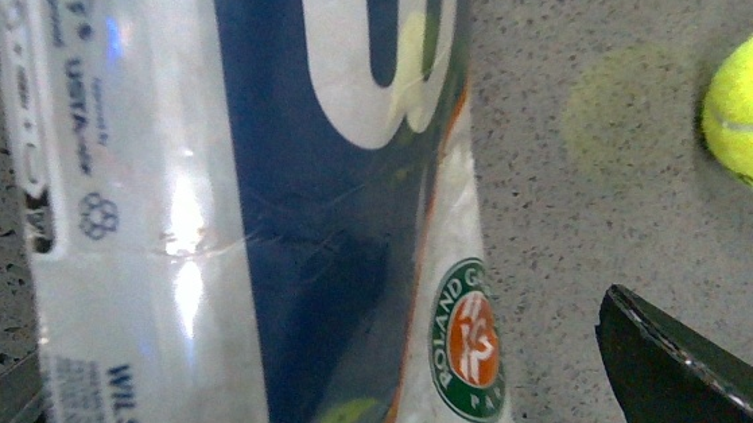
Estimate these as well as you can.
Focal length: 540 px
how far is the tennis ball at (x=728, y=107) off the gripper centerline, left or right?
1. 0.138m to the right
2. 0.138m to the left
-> 1. 0.138m to the right
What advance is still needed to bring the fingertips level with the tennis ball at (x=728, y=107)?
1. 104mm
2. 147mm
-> 1. 104mm
